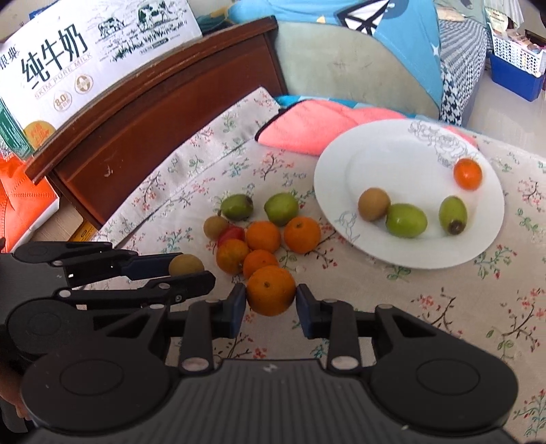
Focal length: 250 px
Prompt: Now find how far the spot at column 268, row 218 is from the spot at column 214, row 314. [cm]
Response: 16

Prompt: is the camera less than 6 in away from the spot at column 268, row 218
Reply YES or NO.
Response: NO

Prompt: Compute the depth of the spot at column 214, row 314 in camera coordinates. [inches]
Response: 4

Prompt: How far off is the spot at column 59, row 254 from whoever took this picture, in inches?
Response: 5

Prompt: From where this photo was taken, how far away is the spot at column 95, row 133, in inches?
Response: 11

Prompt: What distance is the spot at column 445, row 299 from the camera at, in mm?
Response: 155

